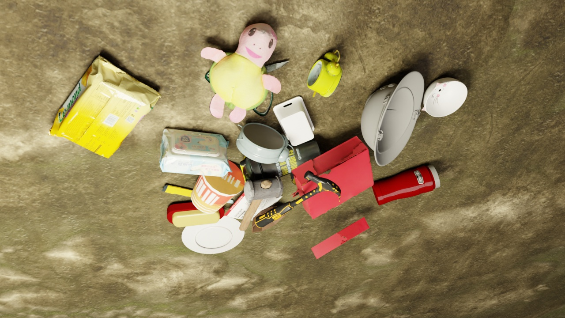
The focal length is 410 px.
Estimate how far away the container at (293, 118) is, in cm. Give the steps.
Opposite edges: (286, 100), (304, 142)
Actual span across the view ≈ 12.1 cm
Span in the image = √((304 − 286)² + (142 − 100)²) = 46 px
Distance = focal length × actual span / span in the image = 410 × 12.1 / 46 = 107.8 cm
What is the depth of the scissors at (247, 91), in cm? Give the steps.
Opposite edges: (207, 81), (280, 81)
Actual span across the view ≈ 17.6 cm
Span in the image = 280 − 207 = 73 px
Distance = focal length × actual span / span in the image = 410 × 17.6 / 73 = 98.8 cm
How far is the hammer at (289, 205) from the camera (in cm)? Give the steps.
Opposite edges: (254, 220), (338, 186)
Actual span across the view ≈ 23.8 cm
Span in the image = √((338 − 254)² + (220 − 186)²) = 91 px
Distance = focal length × actual span / span in the image = 410 × 23.8 / 91 = 107.2 cm
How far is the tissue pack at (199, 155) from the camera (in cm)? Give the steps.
Opposite edges: (160, 149), (226, 155)
Actual span across the view ≈ 16.9 cm
Span in the image = √((226 − 160)² + (155 − 149)²) = 66 px
Distance = focal length × actual span / span in the image = 410 × 16.9 / 66 = 105.0 cm
